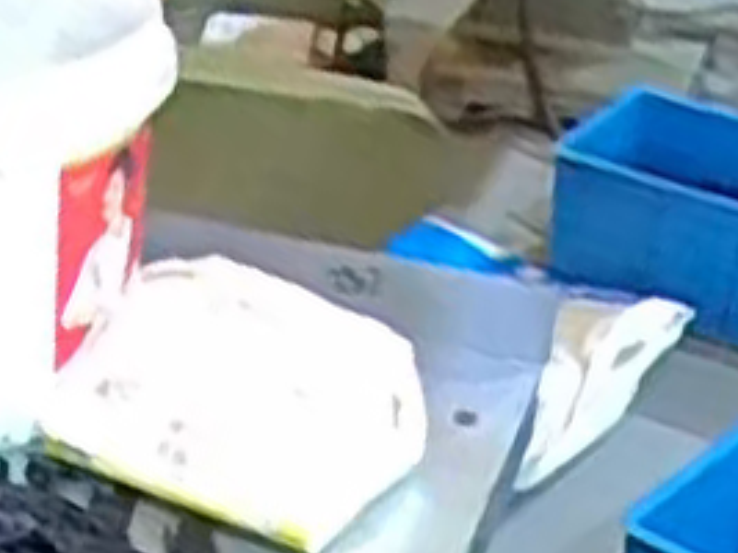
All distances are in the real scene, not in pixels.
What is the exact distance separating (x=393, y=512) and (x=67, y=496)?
12.0 cm

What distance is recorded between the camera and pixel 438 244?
2303mm

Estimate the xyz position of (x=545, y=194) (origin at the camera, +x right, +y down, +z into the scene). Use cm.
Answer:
(24.8, -11.4, 254.6)

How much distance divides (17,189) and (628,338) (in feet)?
5.431

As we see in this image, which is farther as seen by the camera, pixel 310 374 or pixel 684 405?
pixel 684 405

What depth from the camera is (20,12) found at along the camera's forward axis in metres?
0.770

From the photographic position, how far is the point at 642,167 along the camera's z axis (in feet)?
8.091

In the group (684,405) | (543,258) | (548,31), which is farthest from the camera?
(548,31)

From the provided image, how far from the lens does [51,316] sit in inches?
27.06

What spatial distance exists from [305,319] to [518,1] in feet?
7.391

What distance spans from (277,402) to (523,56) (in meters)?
2.308

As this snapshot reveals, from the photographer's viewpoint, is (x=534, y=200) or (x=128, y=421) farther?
(x=534, y=200)

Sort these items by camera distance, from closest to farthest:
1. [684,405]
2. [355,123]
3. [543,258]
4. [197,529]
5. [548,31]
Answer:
[197,529] → [355,123] → [684,405] → [543,258] → [548,31]

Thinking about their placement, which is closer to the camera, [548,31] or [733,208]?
[733,208]

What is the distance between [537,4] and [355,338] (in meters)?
2.289

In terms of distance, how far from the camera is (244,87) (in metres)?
1.840

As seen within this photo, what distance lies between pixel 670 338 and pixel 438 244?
0.315m

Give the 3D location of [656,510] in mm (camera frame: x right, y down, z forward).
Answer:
(271, 220, 1720)

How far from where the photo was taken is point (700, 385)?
2.275 m

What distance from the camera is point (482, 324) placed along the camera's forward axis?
0.792 meters

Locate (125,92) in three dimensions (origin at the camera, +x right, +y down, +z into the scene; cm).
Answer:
(-9.0, -6.8, 67.5)

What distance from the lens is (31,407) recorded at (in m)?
0.697

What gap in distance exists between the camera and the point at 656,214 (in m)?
2.387
